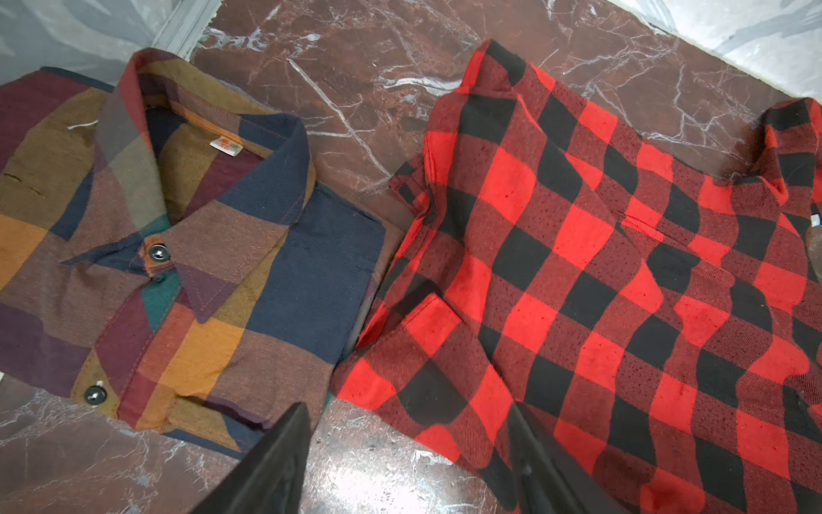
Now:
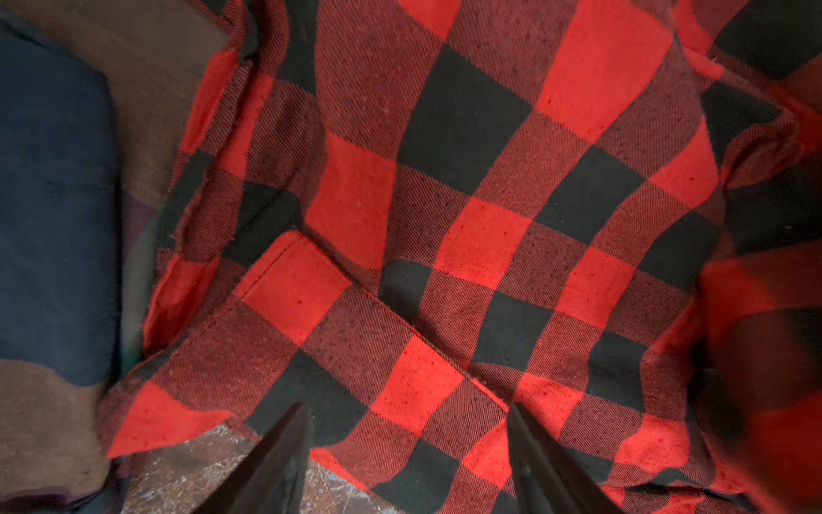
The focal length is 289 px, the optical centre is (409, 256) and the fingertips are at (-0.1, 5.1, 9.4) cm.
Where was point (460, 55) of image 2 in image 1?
[521, 229]
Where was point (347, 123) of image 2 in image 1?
[477, 252]
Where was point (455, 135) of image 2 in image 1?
[519, 264]
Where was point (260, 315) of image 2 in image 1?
[412, 336]
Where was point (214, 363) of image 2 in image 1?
[391, 353]
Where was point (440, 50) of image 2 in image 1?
[513, 227]
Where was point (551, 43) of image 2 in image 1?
[557, 226]
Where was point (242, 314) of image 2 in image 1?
[405, 333]
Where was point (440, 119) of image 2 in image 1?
[513, 256]
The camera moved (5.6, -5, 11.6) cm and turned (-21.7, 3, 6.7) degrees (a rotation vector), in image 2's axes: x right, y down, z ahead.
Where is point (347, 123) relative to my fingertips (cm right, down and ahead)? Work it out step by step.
Same point in image 1: (477, 252)
Lens distortion: small
Corrected for the turn = (477, 252) rotated by (21.7, -3, -6.7) degrees = (458, 129)
Parallax in x = 458 - 347 = 111 px
Pixels from centre = 458 - 409 = 49 px
Depth = (focal length * move right - pixels from centre * move ahead) / parallax = (289 * 5.6 - 49 * 11.6) / 111 = (1618.4 - 568.4) / 111 = 1050 / 111 = 9.5 cm
Right of the camera ≈ -2.0 cm
Down from the camera ≈ -4.1 cm
From the fingertips = (right, down, depth) - fingertips = (-2.0, -4.1, 9.5) - (-0.1, 5.1, 9.4) = (-1.9, -9.2, 0.1) cm
If I closed now, would that point be between the fingertips? no
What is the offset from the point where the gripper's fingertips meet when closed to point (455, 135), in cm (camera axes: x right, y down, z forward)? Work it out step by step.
Same point in image 1: (519, 264)
Lens distortion: small
Corrected for the turn = (519, 264) rotated by (21.7, -3, -6.7) degrees = (503, 138)
Parallax in x = 503 - 455 = 48 px
Pixels from centre = 503 - 409 = 94 px
Depth = (focal length * move right - pixels from centre * move ahead) / parallax = (289 * 5.6 - 94 * 11.6) / 48 = (1618.4 - 1090.4) / 48 = 528 / 48 = 11.0 cm
Right of the camera ≈ 1.8 cm
Down from the camera ≈ -4.3 cm
From the fingertips = (right, down, depth) - fingertips = (1.8, -4.3, 11.0) - (-0.1, 5.1, 9.4) = (1.9, -9.4, 1.6) cm
If I closed now, would that point be between the fingertips? no
